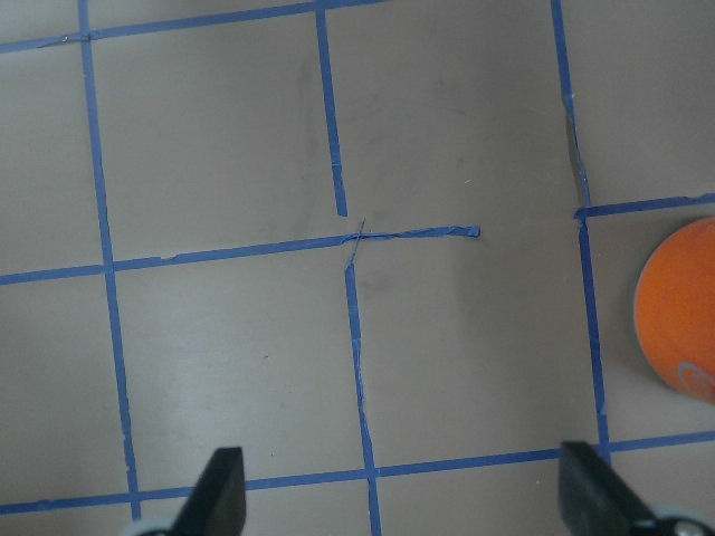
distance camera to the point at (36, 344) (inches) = 21
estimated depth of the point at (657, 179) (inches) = 21
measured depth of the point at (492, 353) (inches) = 21
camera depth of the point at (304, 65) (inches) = 21
